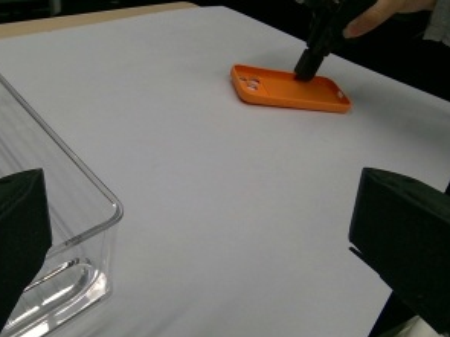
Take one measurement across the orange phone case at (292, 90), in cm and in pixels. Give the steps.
Physical span ≈ 16.0 cm
Endpoints: (232, 81), (348, 99)
Span in pixels = sqrt((348 - 232)^2 + (99 - 81)^2) = 117 px
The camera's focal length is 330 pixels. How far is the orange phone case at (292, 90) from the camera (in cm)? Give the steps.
Distance = focal length * physical span / span in pixels = 330 * 16.0 / 117 = 45.1 cm
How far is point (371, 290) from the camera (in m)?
0.237
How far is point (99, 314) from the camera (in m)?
0.193
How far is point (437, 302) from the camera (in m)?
0.070
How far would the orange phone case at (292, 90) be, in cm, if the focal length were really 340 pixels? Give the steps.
Distance = focal length * physical span / span in pixels = 340 * 16.0 / 117 = 46.5 cm
